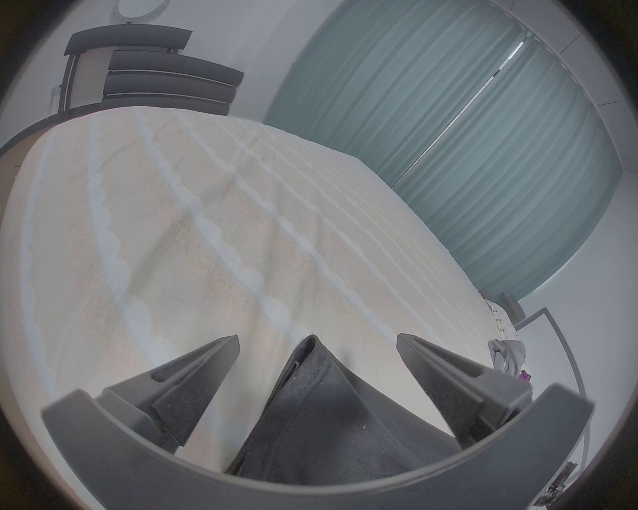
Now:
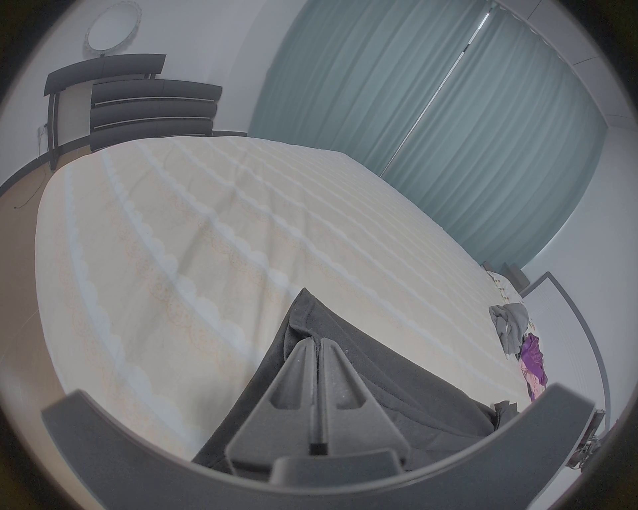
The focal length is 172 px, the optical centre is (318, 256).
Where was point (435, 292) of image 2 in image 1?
[447, 327]
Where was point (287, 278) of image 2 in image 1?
[288, 313]
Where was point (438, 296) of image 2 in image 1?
[449, 332]
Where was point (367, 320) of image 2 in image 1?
[382, 371]
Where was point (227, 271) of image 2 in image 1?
[202, 296]
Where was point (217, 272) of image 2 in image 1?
[186, 296]
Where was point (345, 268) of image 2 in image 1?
[361, 298]
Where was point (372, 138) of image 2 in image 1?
[389, 148]
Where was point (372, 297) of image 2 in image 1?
[389, 338]
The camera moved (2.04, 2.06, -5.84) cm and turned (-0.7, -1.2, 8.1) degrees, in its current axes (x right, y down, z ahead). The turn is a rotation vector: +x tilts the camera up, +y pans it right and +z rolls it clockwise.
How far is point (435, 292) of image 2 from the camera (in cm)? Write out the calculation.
Same point in image 1: (447, 327)
Lens distortion: too large to triangulate
Depth by eye ≈ 33.5 cm
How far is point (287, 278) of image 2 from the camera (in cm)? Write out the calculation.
Same point in image 1: (288, 313)
Lens distortion: small
With the camera's turn undone = (288, 313) rotated by (0.7, 1.2, -8.1) degrees = (300, 314)
Disparity in y = 314 - 278 = 36 px
Pixels from centre = 314 - 256 = 58 px
Depth = (focal length · move down - pixels from centre · move ahead) / disparity = (172 · 2.06 - 58 · (-5.84)) / 36 = (354.32 - (-338.72)) / 36 = 693.04 / 36 = 19.3 cm
